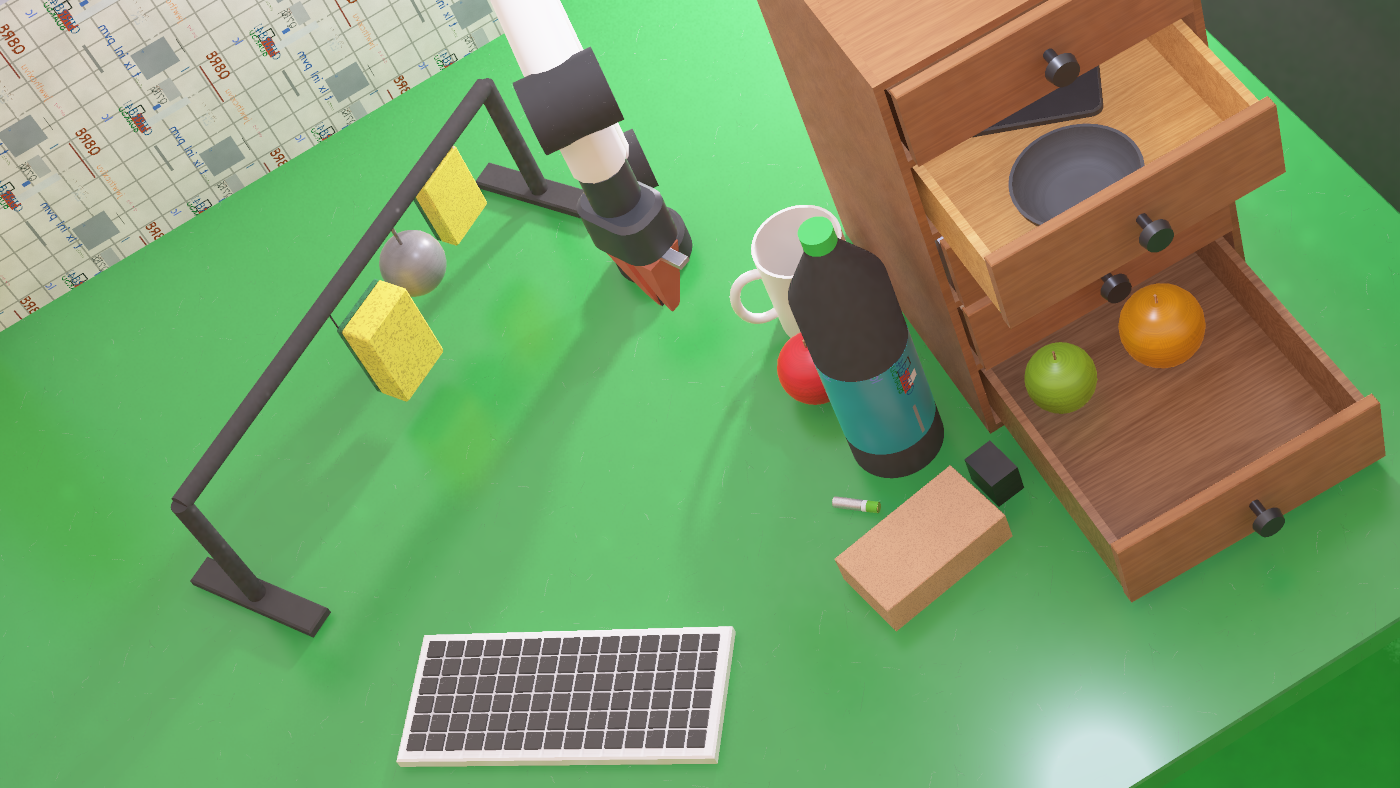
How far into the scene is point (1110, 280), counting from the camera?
2.02 metres
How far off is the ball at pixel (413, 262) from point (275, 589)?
0.34 metres
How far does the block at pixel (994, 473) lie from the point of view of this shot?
2.09 metres
